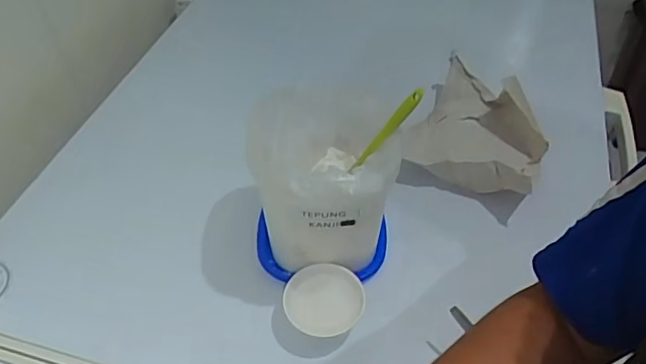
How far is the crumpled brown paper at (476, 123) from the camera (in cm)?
79.0
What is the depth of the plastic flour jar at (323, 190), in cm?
63.1
